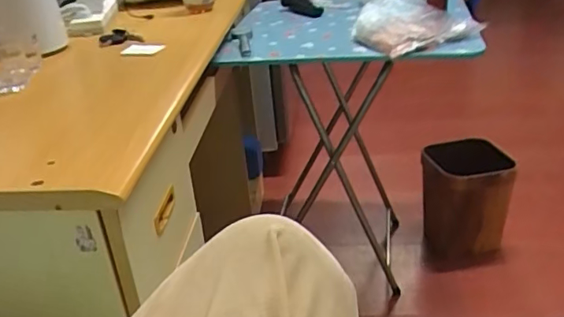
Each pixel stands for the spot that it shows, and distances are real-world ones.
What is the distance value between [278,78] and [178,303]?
1463 millimetres

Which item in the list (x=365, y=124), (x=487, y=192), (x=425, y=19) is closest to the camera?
(x=425, y=19)

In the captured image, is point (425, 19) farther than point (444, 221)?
No

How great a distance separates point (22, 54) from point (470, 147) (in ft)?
3.904

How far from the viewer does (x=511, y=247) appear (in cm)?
158.4

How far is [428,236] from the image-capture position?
62.34 inches

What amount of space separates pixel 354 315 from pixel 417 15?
3.142 ft

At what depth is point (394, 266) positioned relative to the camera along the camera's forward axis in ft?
5.247

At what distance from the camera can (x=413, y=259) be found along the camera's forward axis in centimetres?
159.0

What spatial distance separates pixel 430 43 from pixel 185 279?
0.838 meters

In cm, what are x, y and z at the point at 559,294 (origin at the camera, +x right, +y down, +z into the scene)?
(74.2, 36.3, 140.8)

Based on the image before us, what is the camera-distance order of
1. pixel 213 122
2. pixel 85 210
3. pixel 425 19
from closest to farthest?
1. pixel 85 210
2. pixel 425 19
3. pixel 213 122

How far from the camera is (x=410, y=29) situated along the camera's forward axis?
1.085 m

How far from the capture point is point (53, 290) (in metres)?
0.766

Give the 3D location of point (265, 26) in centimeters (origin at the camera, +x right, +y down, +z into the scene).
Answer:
(-4.5, -34.9, 139.4)

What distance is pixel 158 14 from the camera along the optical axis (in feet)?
4.565

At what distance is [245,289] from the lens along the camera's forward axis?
1.124 ft

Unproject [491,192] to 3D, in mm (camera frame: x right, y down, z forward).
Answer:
(581, 95, 1462)

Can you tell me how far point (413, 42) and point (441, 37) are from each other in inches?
2.68

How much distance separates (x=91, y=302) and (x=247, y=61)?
1.937 ft

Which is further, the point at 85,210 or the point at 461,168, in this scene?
the point at 461,168

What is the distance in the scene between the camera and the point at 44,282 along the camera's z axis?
0.759 meters

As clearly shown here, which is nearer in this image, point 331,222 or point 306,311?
point 306,311
